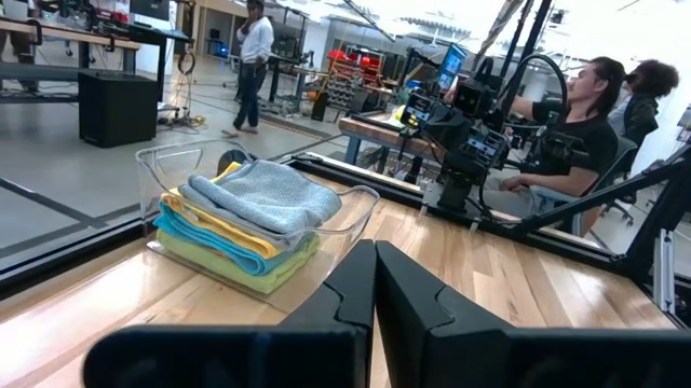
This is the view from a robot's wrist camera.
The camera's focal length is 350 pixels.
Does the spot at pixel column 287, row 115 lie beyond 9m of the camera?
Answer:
No.
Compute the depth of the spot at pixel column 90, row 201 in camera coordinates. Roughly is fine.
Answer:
Approximately 2.2m.
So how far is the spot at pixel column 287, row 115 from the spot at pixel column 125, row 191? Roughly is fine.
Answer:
Approximately 3.1m.
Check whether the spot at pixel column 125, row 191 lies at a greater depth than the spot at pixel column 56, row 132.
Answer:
No.
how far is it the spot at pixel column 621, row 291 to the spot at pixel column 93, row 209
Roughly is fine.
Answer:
About 2.5m, straight-line.
